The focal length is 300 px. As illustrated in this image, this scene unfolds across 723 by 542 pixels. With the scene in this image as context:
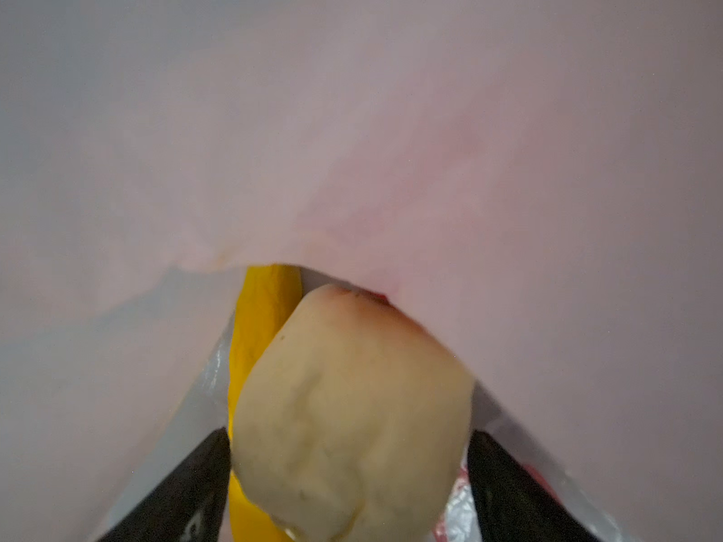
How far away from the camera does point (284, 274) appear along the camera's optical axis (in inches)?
5.01

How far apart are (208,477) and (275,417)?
2.1cm

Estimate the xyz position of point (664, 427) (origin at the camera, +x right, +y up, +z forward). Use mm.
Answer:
(92, -44, 96)

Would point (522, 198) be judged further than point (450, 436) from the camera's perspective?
Yes

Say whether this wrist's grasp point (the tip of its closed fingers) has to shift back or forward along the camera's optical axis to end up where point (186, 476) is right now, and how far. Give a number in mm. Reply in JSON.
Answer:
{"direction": "back", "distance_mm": 23}

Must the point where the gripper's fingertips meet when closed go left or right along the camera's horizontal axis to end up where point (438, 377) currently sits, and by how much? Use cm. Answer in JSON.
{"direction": "right", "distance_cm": 2.7}

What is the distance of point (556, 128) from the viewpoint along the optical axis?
4.10 inches

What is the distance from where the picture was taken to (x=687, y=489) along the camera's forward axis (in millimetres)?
94

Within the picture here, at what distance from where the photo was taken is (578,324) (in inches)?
4.07

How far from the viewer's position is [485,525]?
8.4 centimetres

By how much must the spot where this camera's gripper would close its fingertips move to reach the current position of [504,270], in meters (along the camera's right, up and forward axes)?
(0.056, 0.051, 0.017)

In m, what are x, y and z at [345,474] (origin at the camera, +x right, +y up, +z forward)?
(-0.004, -0.051, 0.081)

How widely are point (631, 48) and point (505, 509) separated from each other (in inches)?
5.06

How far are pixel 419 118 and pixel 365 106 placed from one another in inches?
0.98

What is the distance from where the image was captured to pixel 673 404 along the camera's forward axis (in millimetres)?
95

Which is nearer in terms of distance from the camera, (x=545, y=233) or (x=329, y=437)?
(x=329, y=437)

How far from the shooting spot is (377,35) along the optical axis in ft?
0.42

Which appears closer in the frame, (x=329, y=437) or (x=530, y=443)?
(x=329, y=437)

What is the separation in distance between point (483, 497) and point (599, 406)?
5.0 centimetres

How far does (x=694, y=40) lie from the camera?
91mm

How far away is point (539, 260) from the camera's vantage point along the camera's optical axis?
107 mm

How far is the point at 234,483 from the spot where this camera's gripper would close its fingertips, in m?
0.06

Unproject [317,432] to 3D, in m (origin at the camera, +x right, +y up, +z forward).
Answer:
(-0.012, -0.041, 0.083)

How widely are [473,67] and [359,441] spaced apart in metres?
0.12

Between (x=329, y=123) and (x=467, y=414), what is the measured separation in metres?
0.12
